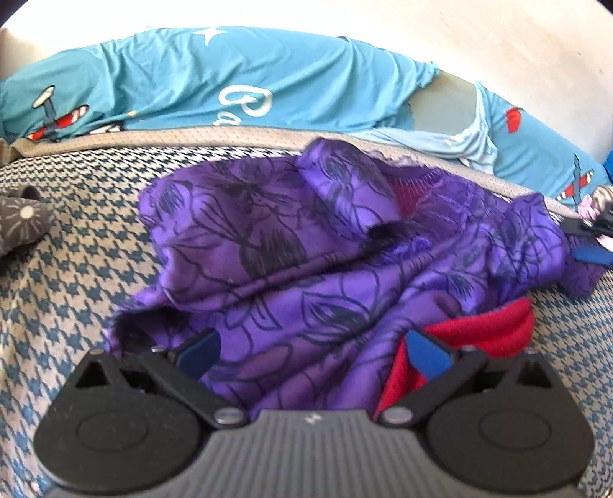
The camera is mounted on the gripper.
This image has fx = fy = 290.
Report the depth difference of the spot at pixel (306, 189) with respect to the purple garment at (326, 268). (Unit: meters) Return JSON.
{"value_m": 0.050}
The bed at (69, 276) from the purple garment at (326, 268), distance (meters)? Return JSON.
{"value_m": 0.218}
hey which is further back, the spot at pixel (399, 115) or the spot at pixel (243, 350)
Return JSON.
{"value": "spot at pixel (399, 115)"}
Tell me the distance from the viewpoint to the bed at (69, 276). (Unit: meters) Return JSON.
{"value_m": 0.176}
